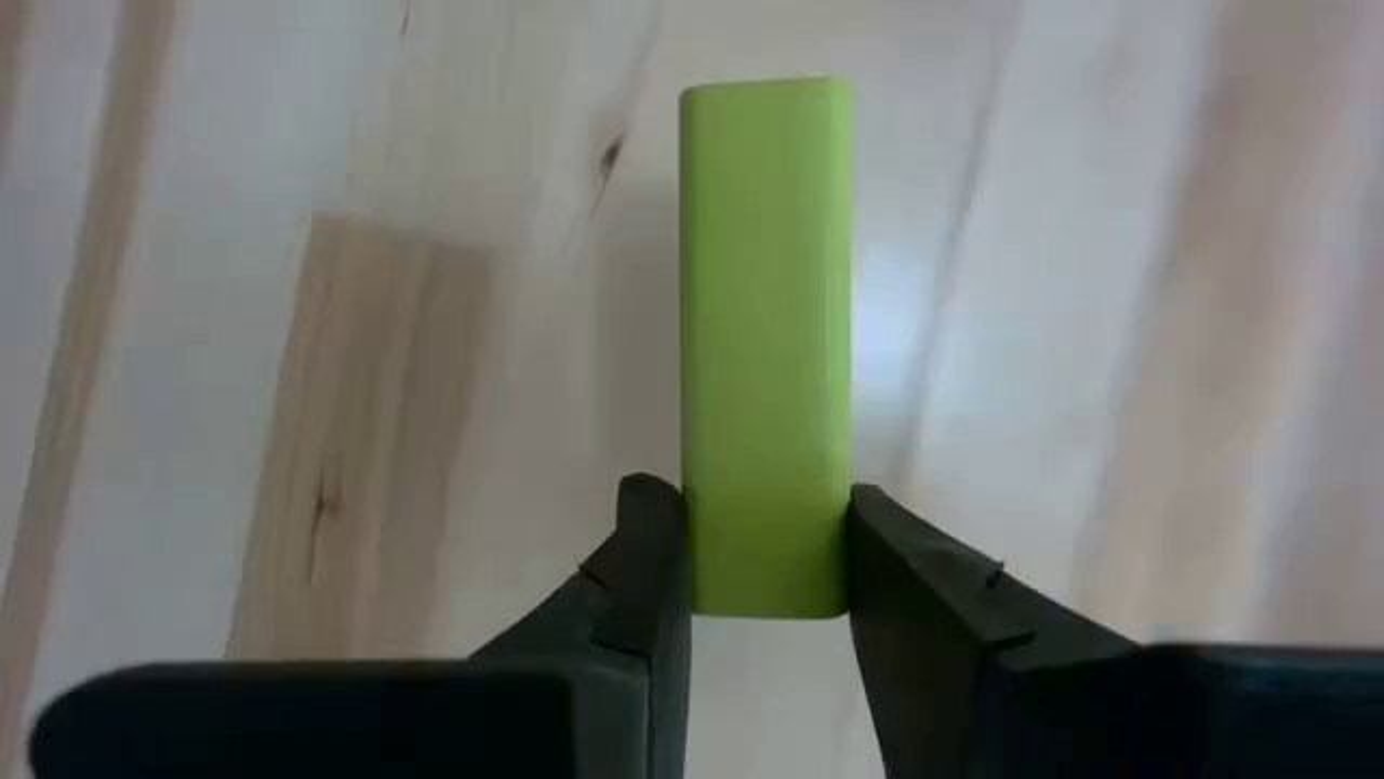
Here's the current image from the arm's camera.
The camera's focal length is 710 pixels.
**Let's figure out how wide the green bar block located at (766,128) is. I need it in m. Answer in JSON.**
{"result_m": 0.02}

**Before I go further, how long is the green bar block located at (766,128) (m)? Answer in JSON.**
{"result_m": 0.07}

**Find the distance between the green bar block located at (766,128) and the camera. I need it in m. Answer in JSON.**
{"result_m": 0.09}

